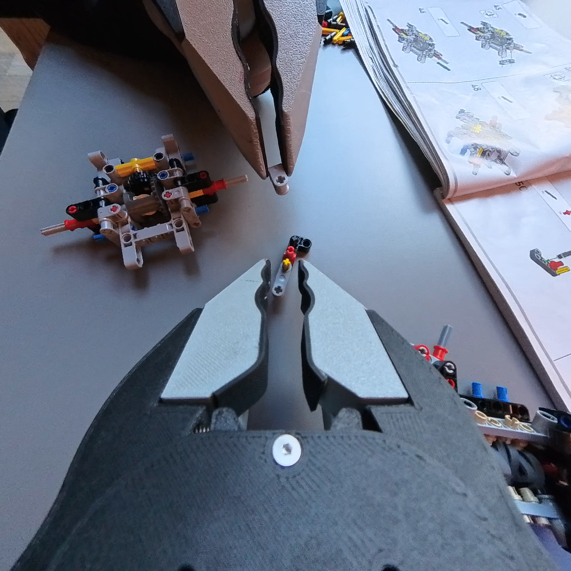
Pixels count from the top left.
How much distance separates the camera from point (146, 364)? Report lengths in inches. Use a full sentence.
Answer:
The distance from the camera to point (146, 364) is 2.8 inches.
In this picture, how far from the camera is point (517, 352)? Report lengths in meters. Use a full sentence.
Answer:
Relative to the camera, point (517, 352) sits at a depth of 0.157 meters.
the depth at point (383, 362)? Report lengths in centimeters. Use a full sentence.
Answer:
The camera is separated from point (383, 362) by 7.4 centimeters.
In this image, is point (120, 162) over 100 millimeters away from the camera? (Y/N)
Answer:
Y.
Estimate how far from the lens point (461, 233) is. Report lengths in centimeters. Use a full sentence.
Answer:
Relative to the camera, point (461, 233) sits at a depth of 17.9 centimeters.
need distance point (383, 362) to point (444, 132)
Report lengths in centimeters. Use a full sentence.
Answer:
The straight-line distance between point (383, 362) and point (444, 132) is 21.6 centimeters.
